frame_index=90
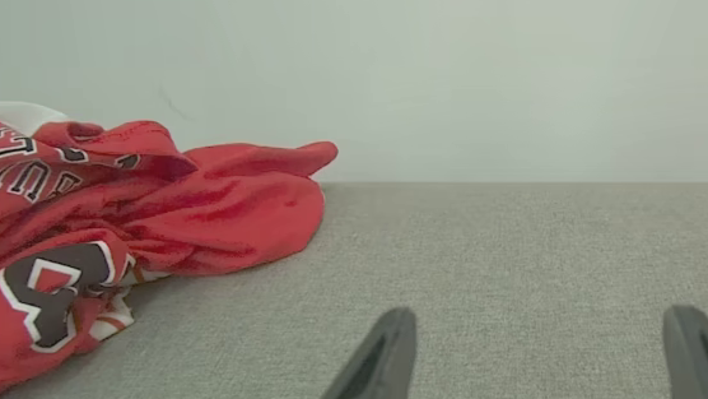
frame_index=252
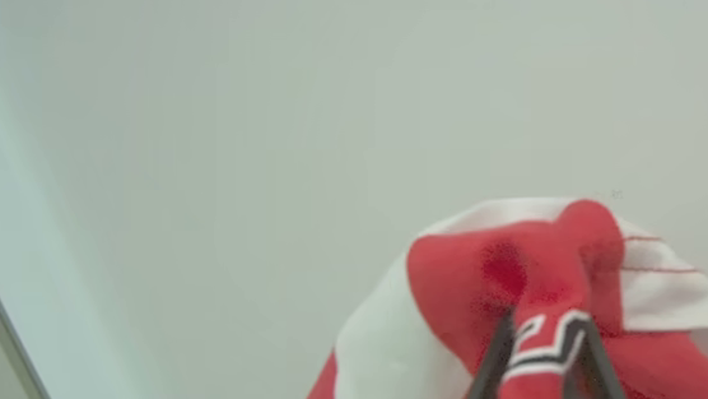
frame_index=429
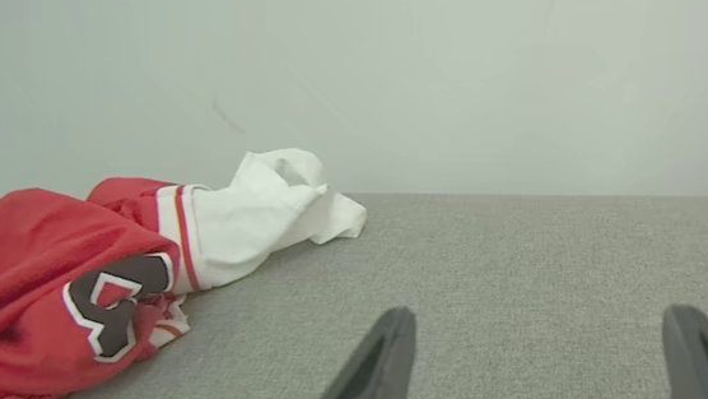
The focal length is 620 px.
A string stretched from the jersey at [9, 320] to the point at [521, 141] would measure 45 cm.
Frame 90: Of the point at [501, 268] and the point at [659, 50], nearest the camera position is the point at [501, 268].
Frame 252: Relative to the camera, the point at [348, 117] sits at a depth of 51 cm.
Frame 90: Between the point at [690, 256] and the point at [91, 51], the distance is 57 cm.
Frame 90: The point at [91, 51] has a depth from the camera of 67 cm.
